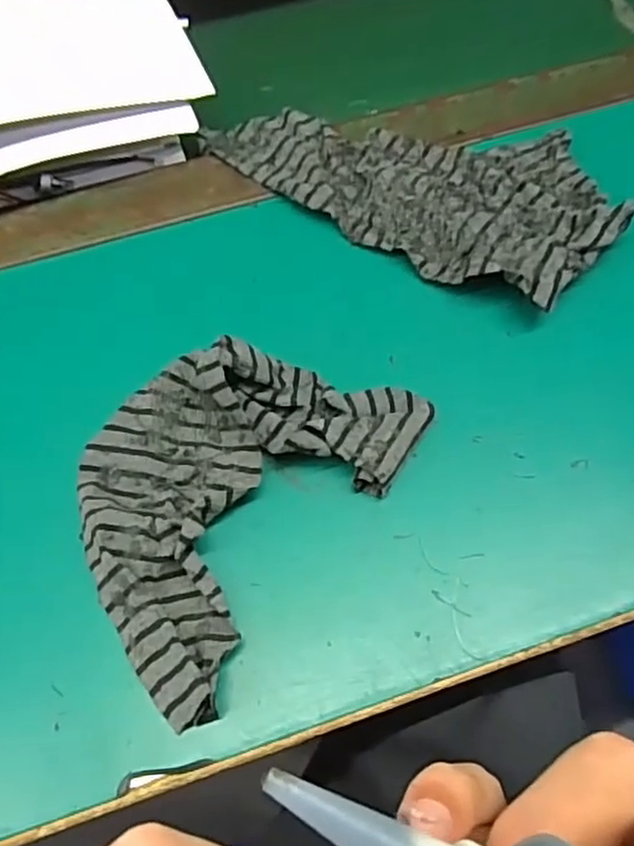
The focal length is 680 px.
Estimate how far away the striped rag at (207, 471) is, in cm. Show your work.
Edges: (421, 397), (171, 728)
True size ~ 20.0 cm
Size in the image = sqrt((421 - 171)**2 + (728 - 397)**2) = 415 px
Distance = focal length * true size / size in the image = 680 * 20.0 / 415 = 32.8 cm
